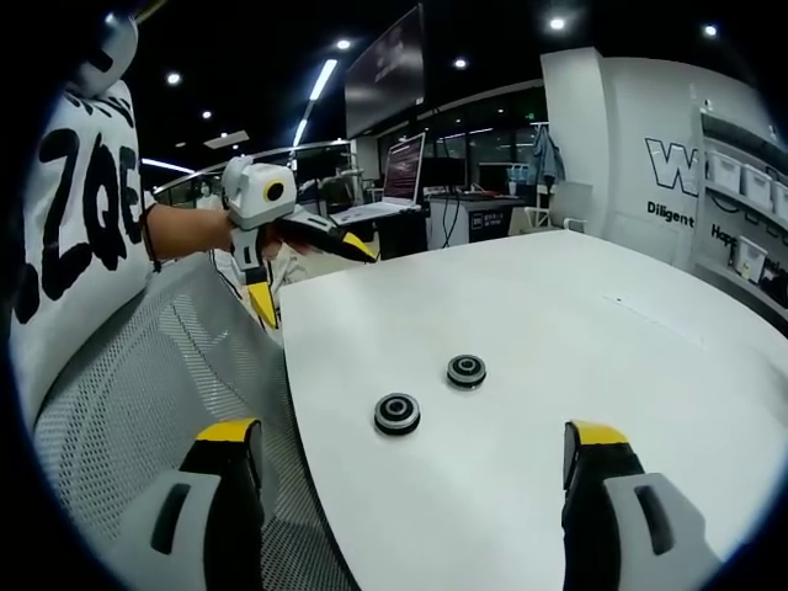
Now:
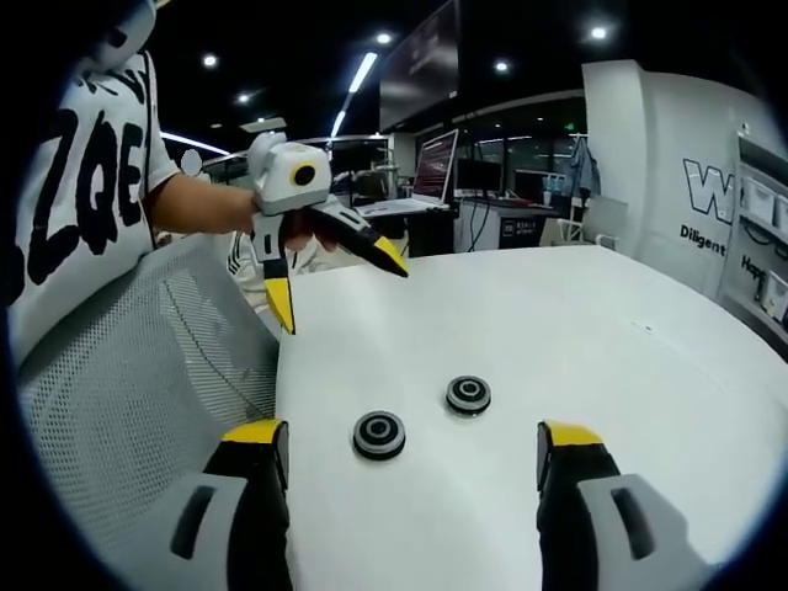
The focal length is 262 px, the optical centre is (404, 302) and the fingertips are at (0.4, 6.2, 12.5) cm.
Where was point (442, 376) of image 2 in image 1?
[439, 357]
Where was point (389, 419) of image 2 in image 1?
[404, 398]
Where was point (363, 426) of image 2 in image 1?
[383, 406]
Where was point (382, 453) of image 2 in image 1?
[402, 428]
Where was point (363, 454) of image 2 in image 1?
[384, 431]
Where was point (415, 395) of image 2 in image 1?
[418, 376]
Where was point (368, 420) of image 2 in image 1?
[386, 401]
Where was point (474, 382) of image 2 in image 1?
[470, 359]
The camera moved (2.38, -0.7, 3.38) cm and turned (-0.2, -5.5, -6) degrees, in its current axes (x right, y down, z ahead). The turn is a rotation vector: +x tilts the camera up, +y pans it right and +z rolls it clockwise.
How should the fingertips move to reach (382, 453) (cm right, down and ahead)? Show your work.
In image 1: (402, 428)
Lens distortion: significant, but it mostly cancels in the depth
Corrected for the turn = (402, 428) rotated by (0.2, 5.5, 6) degrees = (414, 427)
Shift in x = 414 - 382 = 32 px
Pixels from centre = 414 - 404 = 10 px
Depth = (focal length * move right - pixels from centre * move ahead) / shift = (262 * 2.38 - 10 * 3.38) / 32 = (623.56 - 33.8) / 32 = 589.76 / 32 = 18.4 cm
Right of the camera ≈ -1.8 cm
Down from the camera ≈ 12.1 cm
From the fingertips = (right, down, depth) - fingertips = (-1.8, 12.1, 18.4) - (0.4, 6.2, 12.5) = (-2.2, 5.9, 5.9) cm
If I closed now, would that point be between the fingertips? no
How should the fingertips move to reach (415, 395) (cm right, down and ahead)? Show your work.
In image 1: (418, 376)
Lens distortion: small
Corrected for the turn = (418, 376) rotated by (0.2, 5.5, 6) degrees = (435, 378)
Shift in x = 435 - 415 = 20 px
Pixels from centre = 435 - 404 = 31 px
Depth = (focal length * move right - pixels from centre * move ahead) / shift = (262 * 2.38 - 31 * 3.38) / 20 = (623.56 - 104.78) / 20 = 518.78 / 20 = 25.9 cm
Right of the camera ≈ 1.1 cm
Down from the camera ≈ 9.7 cm
From the fingertips = (right, down, depth) - fingertips = (1.1, 9.7, 25.9) - (0.4, 6.2, 12.5) = (0.7, 3.5, 13.4) cm
If I closed now, would that point be between the fingertips? no
